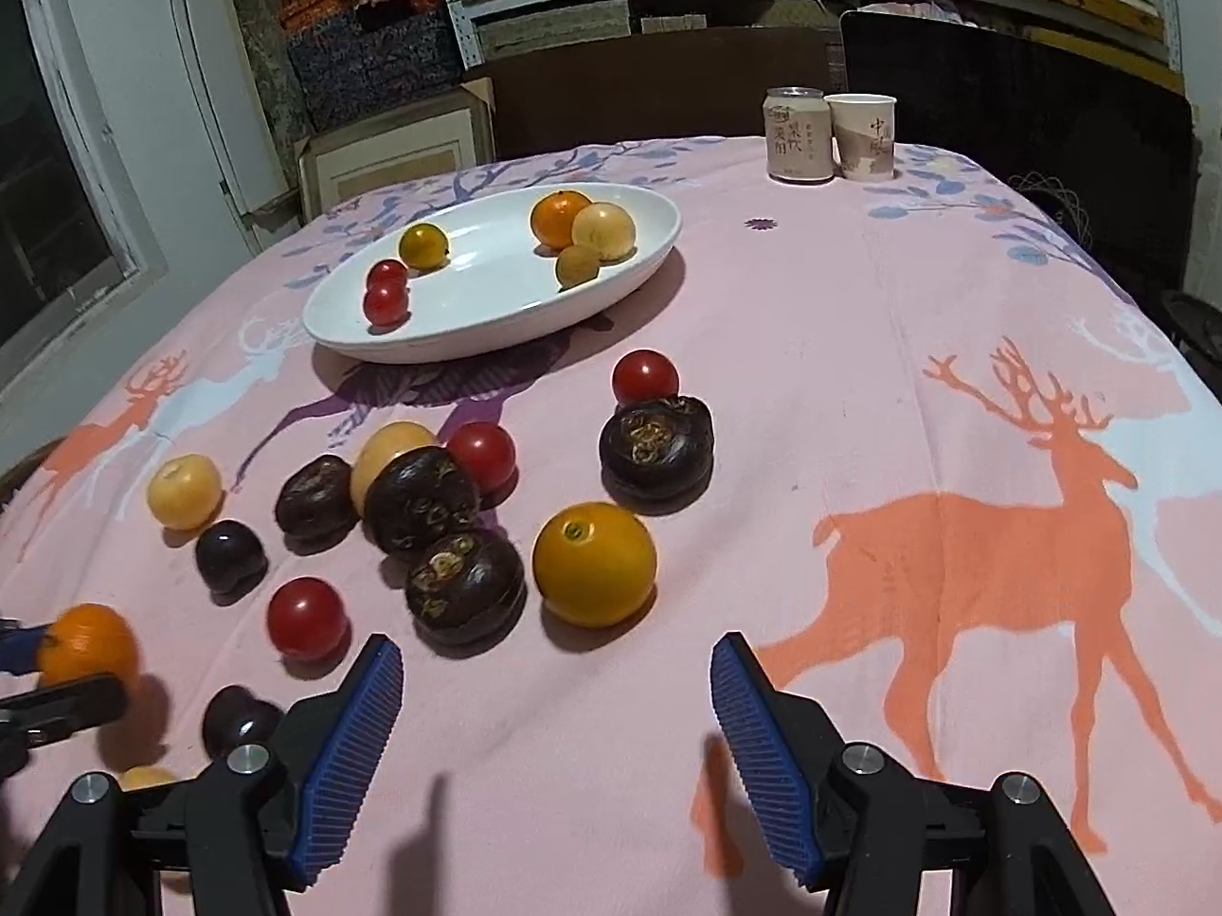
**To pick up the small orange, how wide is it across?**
I'd say 0.037 m.

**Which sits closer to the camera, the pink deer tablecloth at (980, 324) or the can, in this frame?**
The pink deer tablecloth, it seems.

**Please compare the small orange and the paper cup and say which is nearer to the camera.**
The small orange, by the look of it.

